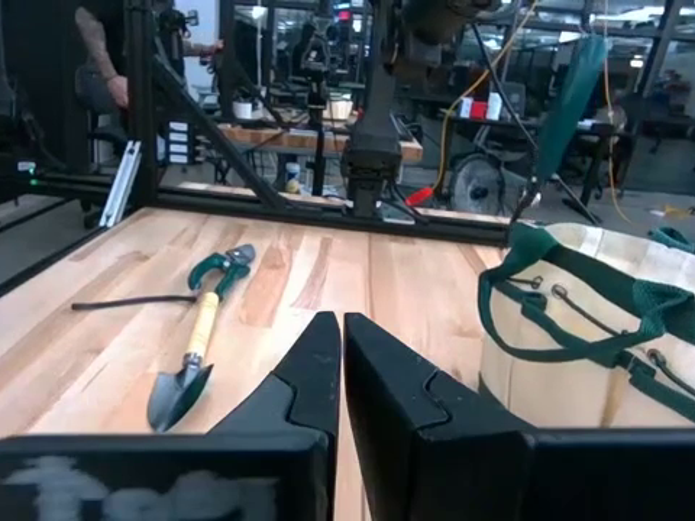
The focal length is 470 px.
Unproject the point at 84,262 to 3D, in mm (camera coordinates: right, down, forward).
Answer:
(-312, 3, 532)

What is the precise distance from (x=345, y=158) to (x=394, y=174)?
0.085 meters

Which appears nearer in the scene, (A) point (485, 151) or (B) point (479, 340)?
(B) point (479, 340)

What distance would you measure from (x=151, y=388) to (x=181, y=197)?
478mm

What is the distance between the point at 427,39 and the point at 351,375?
1.424 ft

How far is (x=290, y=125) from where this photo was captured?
176.2 cm

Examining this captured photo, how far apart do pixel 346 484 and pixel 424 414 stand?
265 millimetres

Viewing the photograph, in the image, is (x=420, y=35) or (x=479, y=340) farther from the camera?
(x=479, y=340)

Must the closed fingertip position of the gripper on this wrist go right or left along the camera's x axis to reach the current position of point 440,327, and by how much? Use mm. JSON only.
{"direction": "right", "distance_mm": 95}

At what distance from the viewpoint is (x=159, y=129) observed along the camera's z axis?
28.40 inches

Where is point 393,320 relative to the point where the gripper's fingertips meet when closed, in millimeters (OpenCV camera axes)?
(46, 45, 395)

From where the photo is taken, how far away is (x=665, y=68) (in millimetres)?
4331

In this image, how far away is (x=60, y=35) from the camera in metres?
2.873

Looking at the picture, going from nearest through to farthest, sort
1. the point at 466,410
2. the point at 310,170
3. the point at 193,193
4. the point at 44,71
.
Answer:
the point at 466,410, the point at 193,193, the point at 310,170, the point at 44,71

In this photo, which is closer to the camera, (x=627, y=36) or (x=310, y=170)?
(x=310, y=170)

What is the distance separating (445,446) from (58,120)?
11.958ft

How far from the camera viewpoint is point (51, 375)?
1.136 ft

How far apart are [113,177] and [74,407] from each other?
540 millimetres

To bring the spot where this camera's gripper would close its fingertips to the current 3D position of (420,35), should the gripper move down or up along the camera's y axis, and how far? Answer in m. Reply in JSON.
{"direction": "up", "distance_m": 0.231}

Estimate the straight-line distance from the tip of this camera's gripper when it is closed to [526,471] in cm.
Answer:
7.1

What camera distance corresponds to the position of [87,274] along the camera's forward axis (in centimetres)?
50.6

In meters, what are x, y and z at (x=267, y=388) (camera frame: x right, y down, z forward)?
(-0.012, 0.019, 0.069)

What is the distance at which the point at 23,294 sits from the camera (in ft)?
1.471

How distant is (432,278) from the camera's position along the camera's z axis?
0.622 metres

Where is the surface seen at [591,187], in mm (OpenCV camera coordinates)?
(2118, -639, 4296)

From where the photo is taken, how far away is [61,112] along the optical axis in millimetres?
2982

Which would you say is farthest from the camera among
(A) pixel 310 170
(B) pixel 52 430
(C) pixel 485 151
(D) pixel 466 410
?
(C) pixel 485 151
